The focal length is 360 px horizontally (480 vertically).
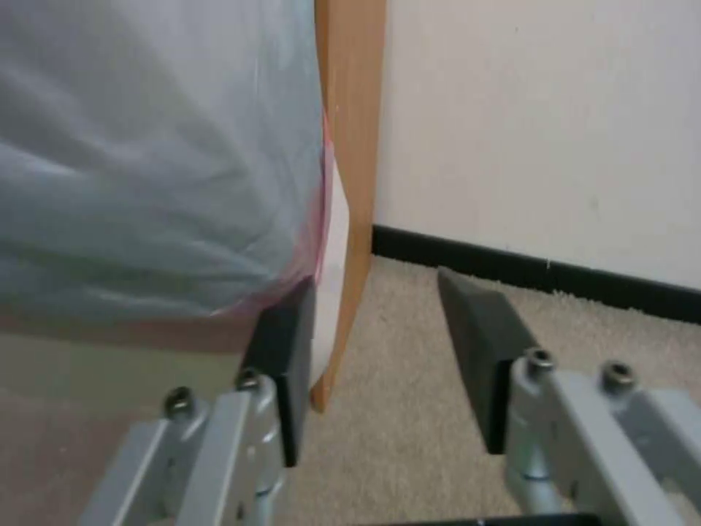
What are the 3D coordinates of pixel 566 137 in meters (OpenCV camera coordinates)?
(0.390, -0.173, 0.642)

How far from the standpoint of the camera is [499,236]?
2.418 ft

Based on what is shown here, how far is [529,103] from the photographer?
635 mm

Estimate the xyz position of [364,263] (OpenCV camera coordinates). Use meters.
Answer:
(0.025, -0.002, 0.689)

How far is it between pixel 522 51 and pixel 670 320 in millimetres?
523

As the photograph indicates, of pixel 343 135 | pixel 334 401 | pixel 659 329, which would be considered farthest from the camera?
pixel 659 329

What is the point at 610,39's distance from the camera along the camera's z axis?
0.577 m

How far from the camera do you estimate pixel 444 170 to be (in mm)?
710

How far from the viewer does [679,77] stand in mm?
578

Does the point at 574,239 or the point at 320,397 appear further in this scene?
the point at 574,239

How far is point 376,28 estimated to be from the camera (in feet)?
1.774

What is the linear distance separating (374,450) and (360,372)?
112 millimetres

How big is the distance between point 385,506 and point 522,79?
564mm

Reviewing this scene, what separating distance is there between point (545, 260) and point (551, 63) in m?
0.289

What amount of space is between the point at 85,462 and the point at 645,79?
91.1 centimetres

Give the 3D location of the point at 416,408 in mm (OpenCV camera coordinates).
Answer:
(97, 158, 527)

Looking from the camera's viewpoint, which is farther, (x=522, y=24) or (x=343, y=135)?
(x=522, y=24)

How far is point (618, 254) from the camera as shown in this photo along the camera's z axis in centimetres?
69.8

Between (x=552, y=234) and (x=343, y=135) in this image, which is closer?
(x=343, y=135)

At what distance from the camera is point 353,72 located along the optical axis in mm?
420

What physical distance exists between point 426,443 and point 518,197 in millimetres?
419

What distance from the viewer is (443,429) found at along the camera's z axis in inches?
19.83

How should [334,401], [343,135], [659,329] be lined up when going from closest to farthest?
[343,135] → [334,401] → [659,329]
